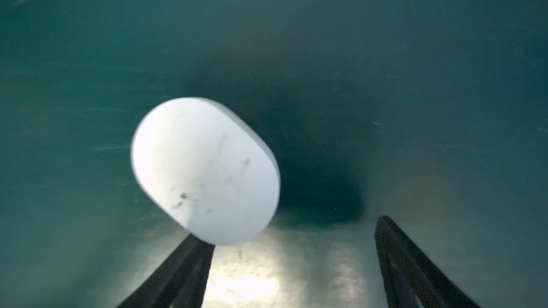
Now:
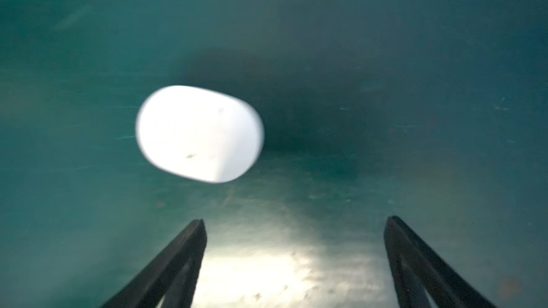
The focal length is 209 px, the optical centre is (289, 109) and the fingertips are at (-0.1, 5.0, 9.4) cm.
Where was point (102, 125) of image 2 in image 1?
[72, 132]
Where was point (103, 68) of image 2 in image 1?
[79, 60]
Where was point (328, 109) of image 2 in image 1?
[356, 123]
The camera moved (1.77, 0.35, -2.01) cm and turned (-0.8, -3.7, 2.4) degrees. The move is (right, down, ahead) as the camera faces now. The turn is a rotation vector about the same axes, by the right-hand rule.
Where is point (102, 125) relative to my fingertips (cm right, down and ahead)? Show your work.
In image 1: (72, 132)
Lens distortion: small
Corrected for the turn = (72, 132) rotated by (0.8, 3.7, -2.4) degrees = (100, 136)
Disparity in y = 136 - 125 = 11 px
Pixels from centre = 136 - 109 = 27 px
Depth = (focal length * move down - pixels from centre * move ahead) / disparity = (209 * 0.35 - 27 * (-2.01)) / 11 = (73.15 - (-54.27)) / 11 = 127.42 / 11 = 11.6 cm
Right of the camera = (x - centre x) * depth / focal length = (102 - 289) * 11.6 / 209 = -10.4 cm
Down from the camera = (y - centre y) * depth / focal length = (125 - 109) * 11.6 / 209 = 0.9 cm
From the fingertips = (right, down, depth) - fingertips = (-10.4, 0.9, 11.6) - (-0.1, 5.0, 9.4) = (-10.3, -4.1, 2.2) cm
Between the fingers? no
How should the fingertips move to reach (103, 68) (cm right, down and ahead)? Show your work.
In image 1: (79, 60)
Lens distortion: small
Corrected for the turn = (79, 60) rotated by (0.8, 3.7, -2.4) degrees = (102, 68)
Disparity in x = 102 - 103 = -1 px, too small to triangulate
Estimated depth ~ 12.4 cm
Right of the camera ~ -11.1 cm
Down from the camera ~ -2.2 cm
From the fingertips = (right, down, depth) - fingertips = (-11.1, -2.2, 12.4) - (-0.1, 5.0, 9.4) = (-11.0, -7.2, 3.0) cm
Between the fingers? no
